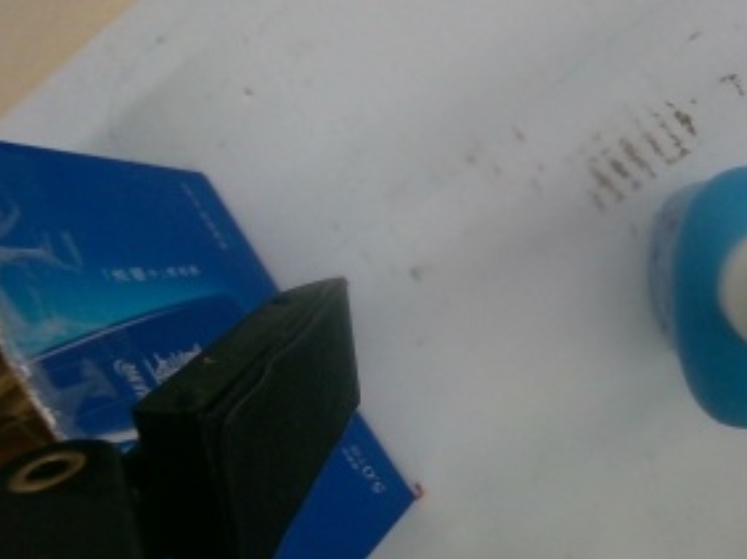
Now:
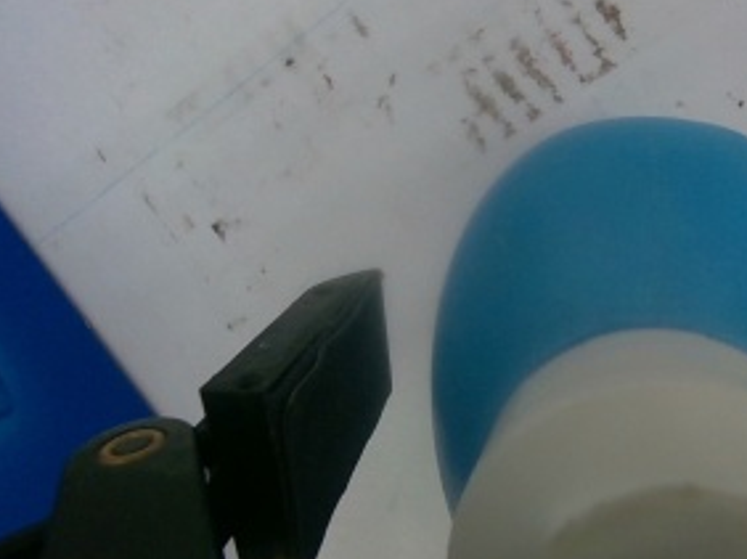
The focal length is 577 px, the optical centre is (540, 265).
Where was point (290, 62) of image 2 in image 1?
[471, 160]
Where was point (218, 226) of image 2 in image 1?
[415, 271]
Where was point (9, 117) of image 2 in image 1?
[276, 204]
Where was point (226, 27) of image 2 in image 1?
[429, 139]
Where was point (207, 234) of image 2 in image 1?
[407, 277]
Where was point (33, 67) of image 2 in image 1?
[296, 171]
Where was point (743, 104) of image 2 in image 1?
out of view
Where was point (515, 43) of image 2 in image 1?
[622, 141]
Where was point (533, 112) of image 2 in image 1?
[636, 184]
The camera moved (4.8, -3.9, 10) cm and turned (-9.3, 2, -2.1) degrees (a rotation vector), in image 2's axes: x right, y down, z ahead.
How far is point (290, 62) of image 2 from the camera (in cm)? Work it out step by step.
Match in image 1: (471, 160)
Lens distortion: small
Without the rotation = (471, 160) rotated by (9.3, -2, 2.1) degrees = (453, 56)
Shift in x = 453 - 290 = 163 px
Pixels from centre = 453 - 540 = -87 px
Depth = (focal length * move right - pixels from centre * move ahead) / shift = (577 * 4.8 - (-87) * 10) / 163 = (2769.6 - (-870)) / 163 = 3639.6 / 163 = 22.3 cm
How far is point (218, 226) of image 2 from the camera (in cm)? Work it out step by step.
Match in image 1: (415, 271)
Lens distortion: small
Without the rotation = (415, 271) rotated by (9.3, -2, 2.1) degrees = (394, 171)
Shift in x = 394 - 218 = 176 px
Pixels from centre = 394 - 540 = -146 px
Depth = (focal length * move right - pixels from centre * move ahead) / shift = (577 * 4.8 - (-146) * 10) / 176 = (2769.6 - (-1460)) / 176 = 4229.6 / 176 = 24.0 cm
